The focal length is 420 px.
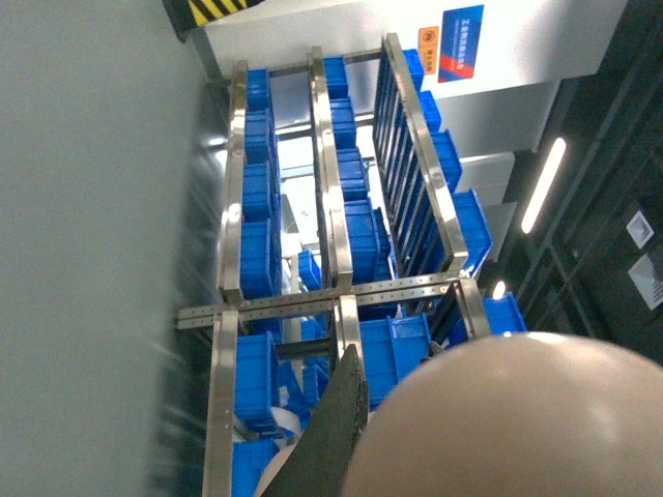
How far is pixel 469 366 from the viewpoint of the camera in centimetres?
7.6

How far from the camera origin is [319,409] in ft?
0.28

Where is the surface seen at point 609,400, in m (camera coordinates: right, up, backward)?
(0.042, -0.022, -0.064)

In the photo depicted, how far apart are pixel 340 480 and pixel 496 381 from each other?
0.106ft

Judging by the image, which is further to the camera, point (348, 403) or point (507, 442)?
point (348, 403)

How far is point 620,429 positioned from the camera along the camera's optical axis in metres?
0.06

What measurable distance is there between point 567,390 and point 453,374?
19mm

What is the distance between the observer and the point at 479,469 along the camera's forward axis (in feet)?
0.21

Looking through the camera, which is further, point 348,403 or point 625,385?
point 348,403

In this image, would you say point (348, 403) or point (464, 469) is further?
point (348, 403)

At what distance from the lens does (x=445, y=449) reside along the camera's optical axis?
0.217 feet

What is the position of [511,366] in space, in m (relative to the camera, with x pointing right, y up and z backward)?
(0.030, -0.019, -0.073)

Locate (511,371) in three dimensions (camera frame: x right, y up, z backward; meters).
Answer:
(0.030, -0.020, -0.072)

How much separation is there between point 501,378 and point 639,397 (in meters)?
0.02

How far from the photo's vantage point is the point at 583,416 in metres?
0.06

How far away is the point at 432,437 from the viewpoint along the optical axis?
0.07m

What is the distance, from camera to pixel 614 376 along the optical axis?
6.8 cm

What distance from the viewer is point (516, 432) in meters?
0.06
